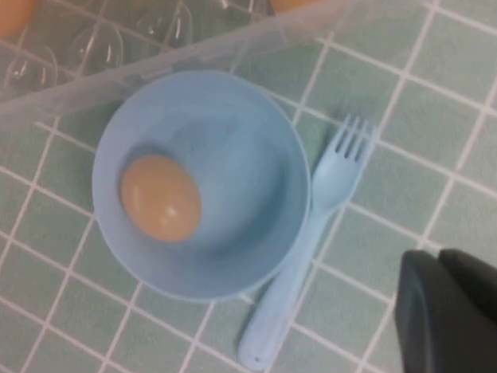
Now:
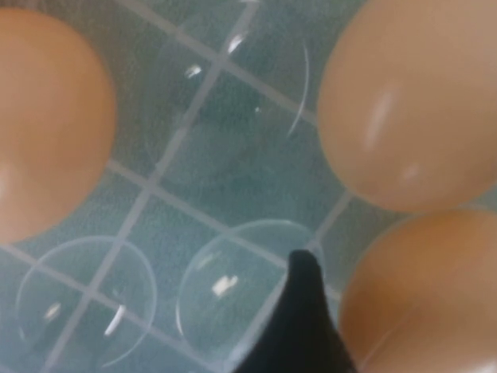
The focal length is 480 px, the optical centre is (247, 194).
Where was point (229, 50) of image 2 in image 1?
out of view
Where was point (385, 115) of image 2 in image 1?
out of view
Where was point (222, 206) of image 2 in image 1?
out of view
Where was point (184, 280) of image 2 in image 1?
[201, 31]
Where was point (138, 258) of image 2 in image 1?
[180, 23]
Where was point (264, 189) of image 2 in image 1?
out of view
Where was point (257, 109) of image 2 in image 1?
out of view
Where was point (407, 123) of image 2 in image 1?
out of view
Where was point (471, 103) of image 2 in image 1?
out of view
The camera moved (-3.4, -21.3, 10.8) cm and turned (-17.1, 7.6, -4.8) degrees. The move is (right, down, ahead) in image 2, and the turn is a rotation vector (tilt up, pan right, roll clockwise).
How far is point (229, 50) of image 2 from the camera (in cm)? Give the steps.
In image 1: out of view, so can't triangulate
Depth by eye ≈ 12.2 cm
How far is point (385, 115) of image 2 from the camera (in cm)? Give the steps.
In image 1: out of view, so can't triangulate
Depth by eye ≈ 8.8 cm
